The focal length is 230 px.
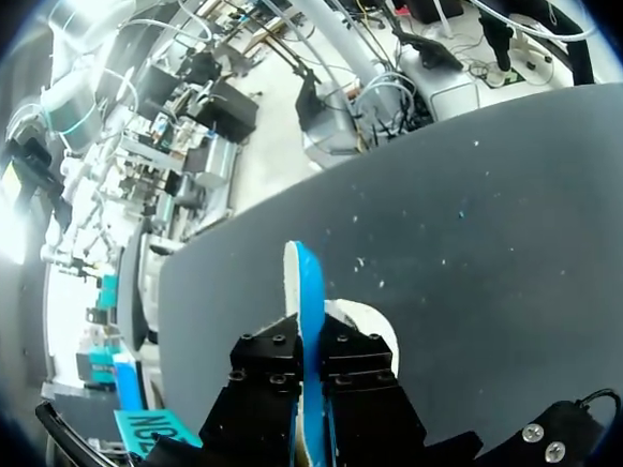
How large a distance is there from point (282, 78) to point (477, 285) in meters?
2.571

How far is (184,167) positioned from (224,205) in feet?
1.545

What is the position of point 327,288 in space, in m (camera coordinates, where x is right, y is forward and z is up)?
(0.014, 0.190, -0.047)

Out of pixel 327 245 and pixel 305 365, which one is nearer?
pixel 305 365

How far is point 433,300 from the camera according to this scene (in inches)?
5.33

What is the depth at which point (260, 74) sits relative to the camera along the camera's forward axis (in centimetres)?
249.5

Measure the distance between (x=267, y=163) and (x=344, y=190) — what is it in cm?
155.0

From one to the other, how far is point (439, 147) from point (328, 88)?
102.6 cm

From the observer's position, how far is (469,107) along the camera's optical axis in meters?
0.639

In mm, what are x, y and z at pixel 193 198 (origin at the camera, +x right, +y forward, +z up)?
(-1162, 2007, 346)

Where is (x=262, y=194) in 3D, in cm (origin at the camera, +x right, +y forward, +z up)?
(-34.6, 155.6, 27.5)

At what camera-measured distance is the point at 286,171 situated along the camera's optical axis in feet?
4.763

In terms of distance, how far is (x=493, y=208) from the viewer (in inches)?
4.80

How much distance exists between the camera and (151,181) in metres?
3.069

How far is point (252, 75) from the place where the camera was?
8.723ft

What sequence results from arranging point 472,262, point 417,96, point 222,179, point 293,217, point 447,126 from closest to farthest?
point 472,262 → point 447,126 → point 293,217 → point 417,96 → point 222,179

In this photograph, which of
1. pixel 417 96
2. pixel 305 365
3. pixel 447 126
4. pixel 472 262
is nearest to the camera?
pixel 305 365

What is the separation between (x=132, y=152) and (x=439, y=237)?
227.1 centimetres

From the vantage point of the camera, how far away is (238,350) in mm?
73

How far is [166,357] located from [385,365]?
1.740 ft

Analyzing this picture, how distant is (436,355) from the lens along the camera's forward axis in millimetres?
121

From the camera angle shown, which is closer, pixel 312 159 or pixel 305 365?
pixel 305 365

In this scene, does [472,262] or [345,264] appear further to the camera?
[345,264]
